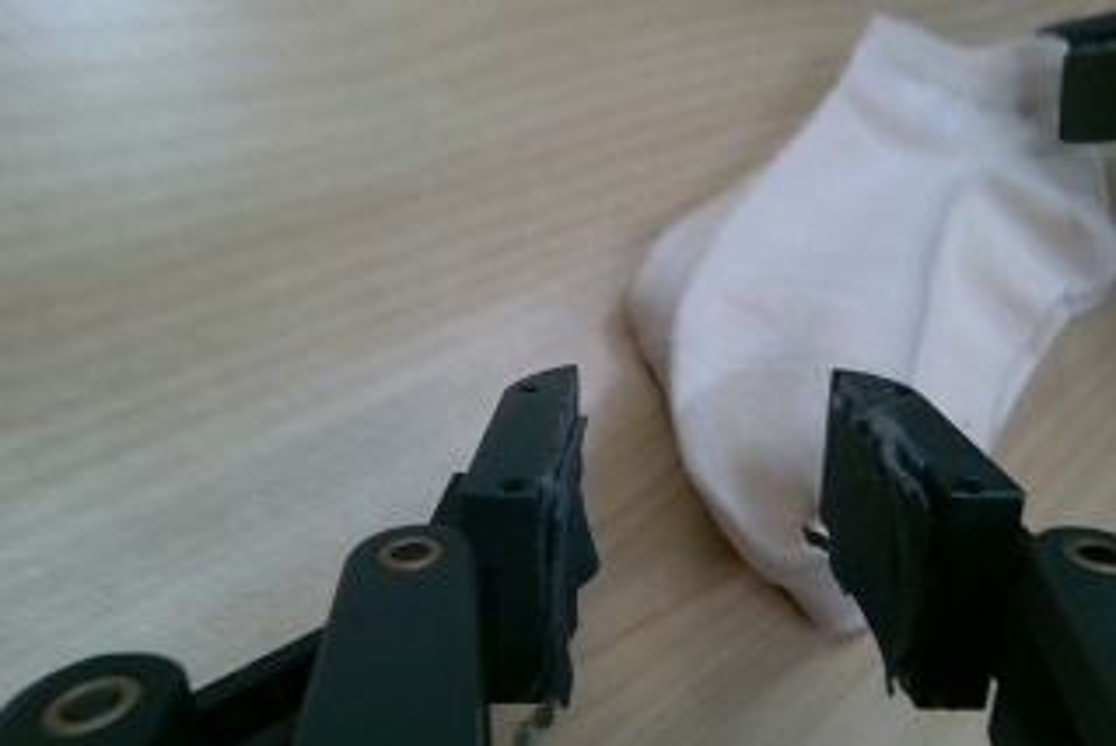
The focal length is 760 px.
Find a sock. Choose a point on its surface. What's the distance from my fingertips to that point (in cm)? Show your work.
Where the fingertips would meet: at (694, 471), depth ≈ 11.4 cm
Sock: at (865, 330), depth ≈ 15.0 cm
Forward = object depth - fingertip depth = 15.0 - 11.4 = 3.6 cm
Right of the fingertips ≈ 3.7 cm
Down from the fingertips ≈ -2.5 cm
Distance = √(forward² + right² + down²) = √(3.6² + 3.7² + (-2.5)²) = 5.7 cm
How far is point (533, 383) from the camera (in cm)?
9.7
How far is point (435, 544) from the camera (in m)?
0.071
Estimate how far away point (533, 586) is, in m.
0.074
